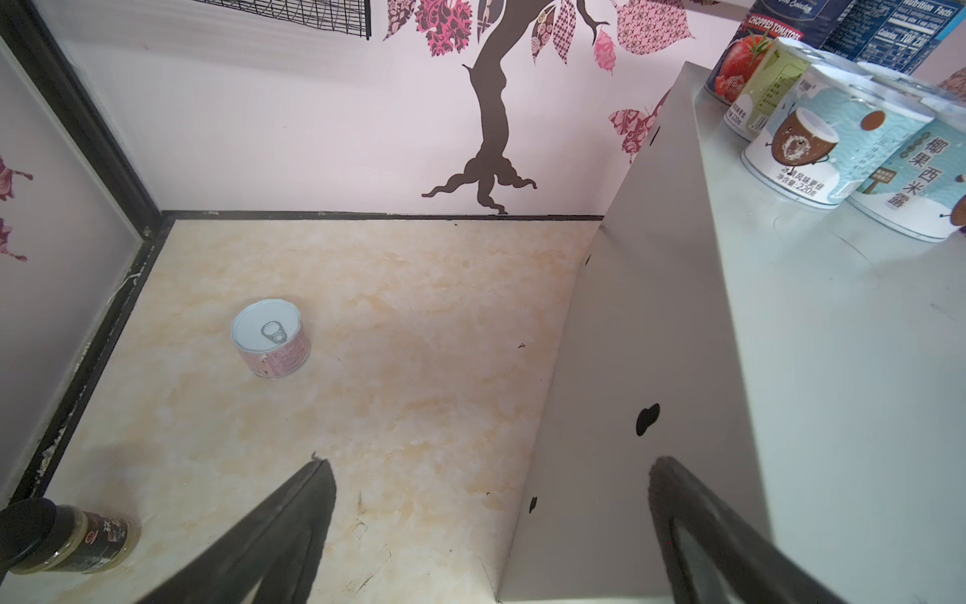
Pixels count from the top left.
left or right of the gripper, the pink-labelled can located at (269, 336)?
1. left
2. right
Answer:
1. left
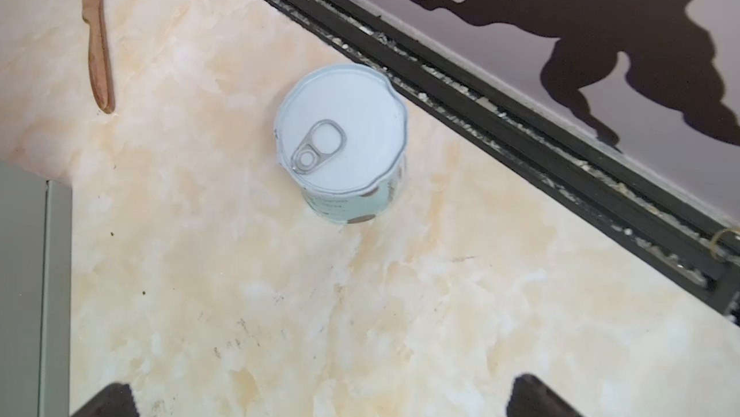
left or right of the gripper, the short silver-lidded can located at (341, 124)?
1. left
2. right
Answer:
2. right
